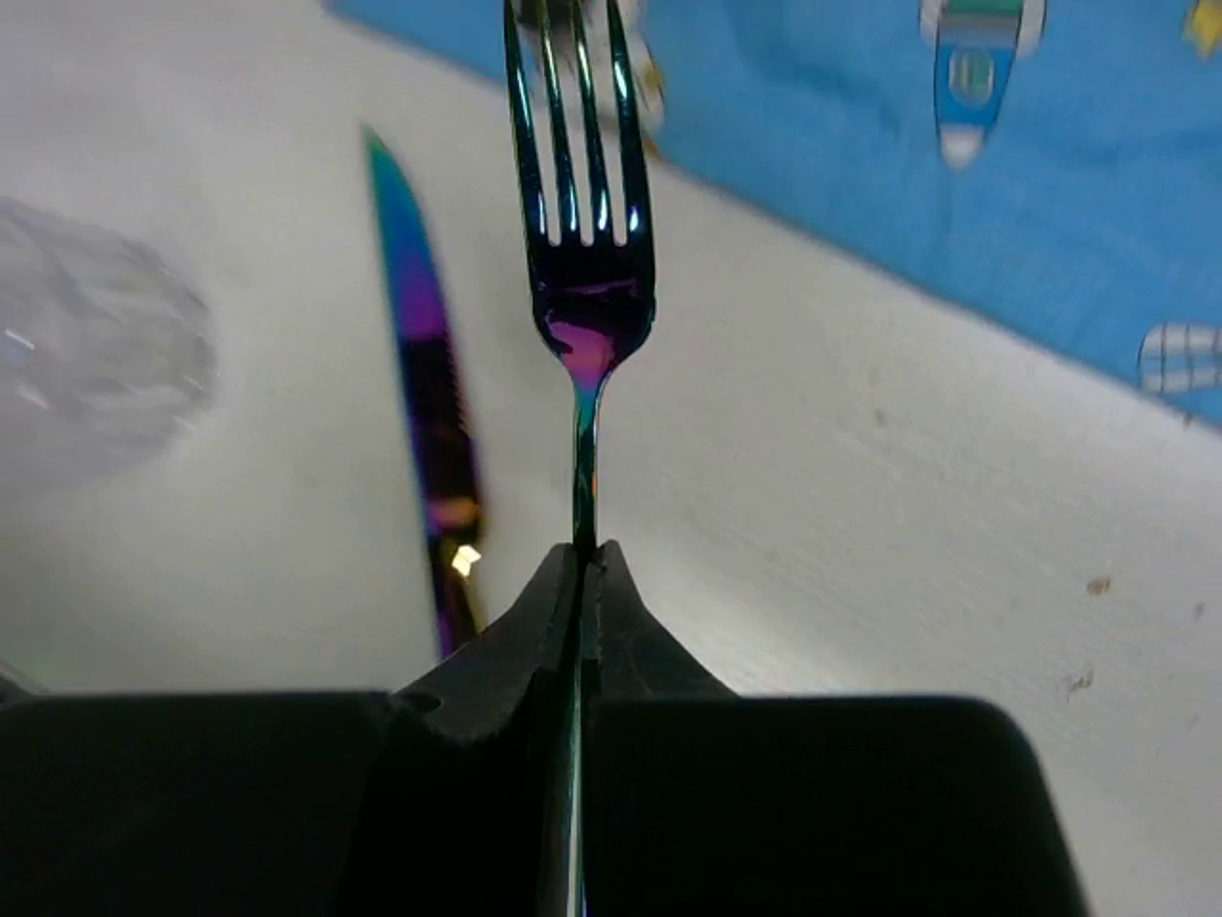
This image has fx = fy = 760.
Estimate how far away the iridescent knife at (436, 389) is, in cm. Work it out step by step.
Physical span ≈ 1.9 cm
Edge pixels: (401, 395), (462, 386)
Span in the image = √((462 - 401)² + (395 - 386)²) = 62 px
Depth = focal length × physical span / span in the image = 760 × 1.9 / 62 = 23.3 cm
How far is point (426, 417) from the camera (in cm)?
22.7
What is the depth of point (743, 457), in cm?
21.2
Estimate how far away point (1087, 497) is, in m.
0.198
